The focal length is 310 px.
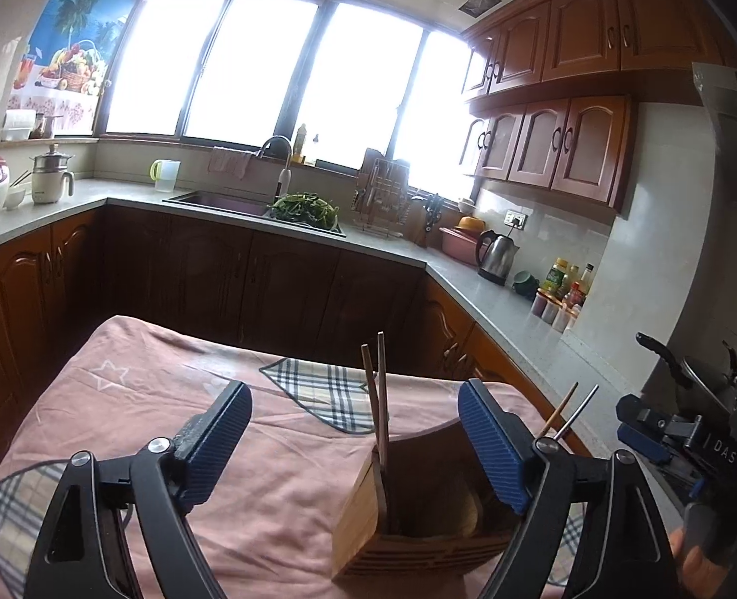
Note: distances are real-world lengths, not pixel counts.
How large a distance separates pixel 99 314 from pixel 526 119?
2162 mm

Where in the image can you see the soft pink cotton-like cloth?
(177, 371)

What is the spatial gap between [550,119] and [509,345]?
963 millimetres

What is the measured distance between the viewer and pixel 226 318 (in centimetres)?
122.2

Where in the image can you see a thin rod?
(576, 413)

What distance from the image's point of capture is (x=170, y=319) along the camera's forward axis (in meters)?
1.166

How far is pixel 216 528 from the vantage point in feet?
0.639

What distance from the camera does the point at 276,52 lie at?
4.518 feet

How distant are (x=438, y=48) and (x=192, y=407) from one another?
227.4cm

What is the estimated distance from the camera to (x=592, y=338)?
29.80 inches

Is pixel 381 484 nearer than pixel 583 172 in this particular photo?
Yes

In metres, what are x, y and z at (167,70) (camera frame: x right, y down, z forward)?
(-1.249, -1.465, 1.234)

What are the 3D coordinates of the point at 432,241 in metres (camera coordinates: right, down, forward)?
(0.360, -0.324, 1.691)

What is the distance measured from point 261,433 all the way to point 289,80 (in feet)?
6.226

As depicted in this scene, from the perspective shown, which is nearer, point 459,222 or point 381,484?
point 381,484

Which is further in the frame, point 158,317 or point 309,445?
point 158,317

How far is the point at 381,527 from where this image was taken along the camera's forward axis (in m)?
0.146

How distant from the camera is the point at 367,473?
193 mm

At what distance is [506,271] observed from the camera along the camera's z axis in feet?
4.459
